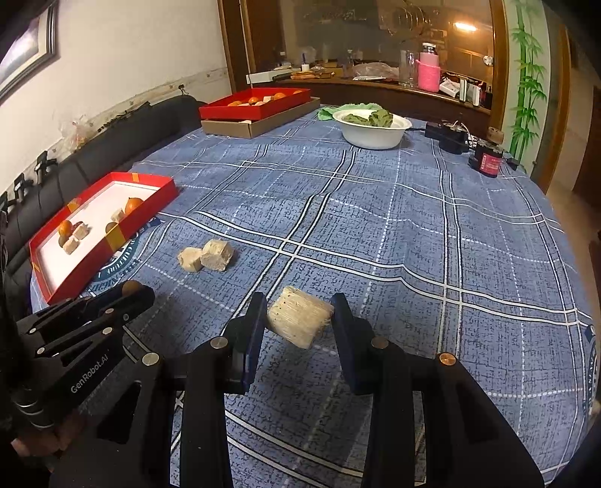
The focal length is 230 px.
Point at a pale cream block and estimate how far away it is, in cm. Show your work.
Position in the image: (299, 322)
Endpoints: (284, 339), (311, 295)
Size in pixels = √((311 - 284)² + (339 - 295)²) = 52 px
Actual size ≈ 2.5 cm
Distance from the camera = focal length · actual size / size in pixels = 230 · 2.5 / 52 = 11.1 cm
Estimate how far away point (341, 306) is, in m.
0.101
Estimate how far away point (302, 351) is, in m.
0.144
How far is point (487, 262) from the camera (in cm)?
17.5
